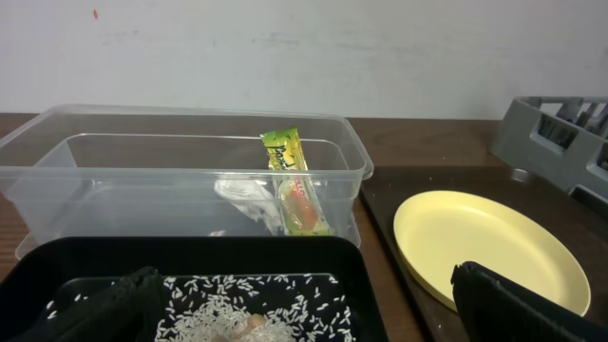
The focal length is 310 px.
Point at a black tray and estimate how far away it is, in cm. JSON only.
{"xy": [72, 266], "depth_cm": 25.7}
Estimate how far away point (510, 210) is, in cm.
37.0
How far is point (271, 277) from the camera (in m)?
0.28
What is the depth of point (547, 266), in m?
0.32
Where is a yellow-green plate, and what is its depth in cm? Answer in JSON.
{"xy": [457, 228], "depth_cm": 36.5}
